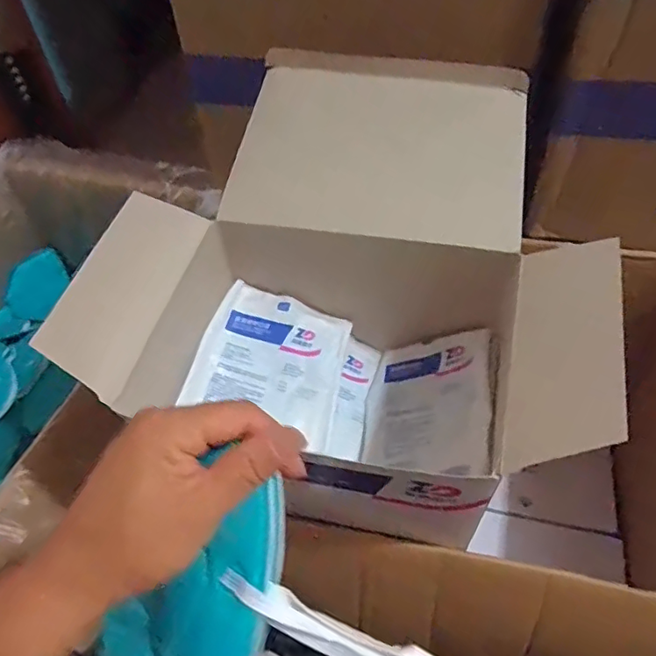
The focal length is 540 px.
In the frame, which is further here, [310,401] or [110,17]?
[110,17]

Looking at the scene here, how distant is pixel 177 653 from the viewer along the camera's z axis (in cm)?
23.3

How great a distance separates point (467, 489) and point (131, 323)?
0.880 ft

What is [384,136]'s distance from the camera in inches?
20.81

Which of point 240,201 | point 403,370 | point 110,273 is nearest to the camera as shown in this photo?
point 110,273

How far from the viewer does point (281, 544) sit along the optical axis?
23.8cm

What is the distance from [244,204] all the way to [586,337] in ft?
1.01

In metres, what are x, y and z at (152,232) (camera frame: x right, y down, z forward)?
(-0.145, -0.079, 0.450)

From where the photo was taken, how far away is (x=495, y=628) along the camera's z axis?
1.503ft

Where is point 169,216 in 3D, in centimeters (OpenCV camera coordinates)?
(-13.4, -9.5, 46.0)

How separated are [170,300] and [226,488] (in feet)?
0.79

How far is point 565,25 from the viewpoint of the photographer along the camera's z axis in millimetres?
537

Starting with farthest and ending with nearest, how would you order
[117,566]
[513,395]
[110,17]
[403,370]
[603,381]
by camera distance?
[110,17] → [403,370] → [513,395] → [603,381] → [117,566]

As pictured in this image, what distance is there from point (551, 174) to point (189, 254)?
42.6 centimetres

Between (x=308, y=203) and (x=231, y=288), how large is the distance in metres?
0.11

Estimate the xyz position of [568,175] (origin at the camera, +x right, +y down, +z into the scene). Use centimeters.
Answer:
(27.6, -17.5, 62.5)

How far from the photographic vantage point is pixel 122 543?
0.21 meters

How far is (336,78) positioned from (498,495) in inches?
25.33

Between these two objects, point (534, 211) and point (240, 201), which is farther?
point (534, 211)

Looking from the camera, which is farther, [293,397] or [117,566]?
[293,397]

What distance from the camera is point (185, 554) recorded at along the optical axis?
227mm

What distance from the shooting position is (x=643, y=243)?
664mm

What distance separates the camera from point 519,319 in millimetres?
395
